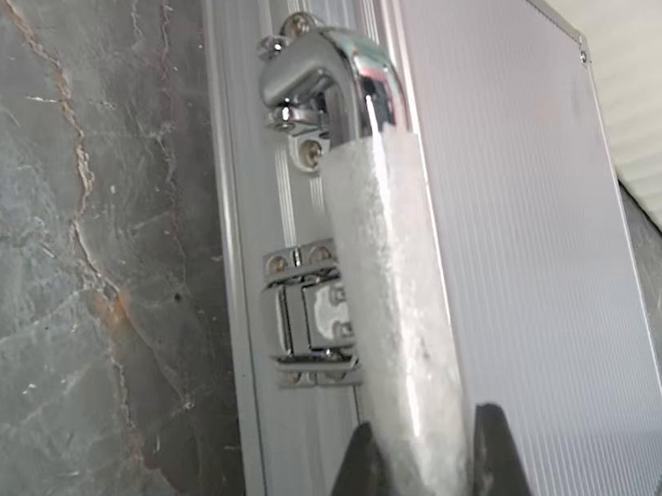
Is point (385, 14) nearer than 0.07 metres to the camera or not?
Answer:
no
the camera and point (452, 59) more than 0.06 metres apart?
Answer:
yes
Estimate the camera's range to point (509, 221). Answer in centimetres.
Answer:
15.2 centimetres from the camera.
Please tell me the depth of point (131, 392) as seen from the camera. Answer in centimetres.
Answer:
The camera is 18.5 centimetres from point (131, 392).
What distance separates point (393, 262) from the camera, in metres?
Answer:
It's 0.086 metres away.
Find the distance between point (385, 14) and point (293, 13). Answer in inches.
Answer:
Roughly 1.0 inches in a straight line.
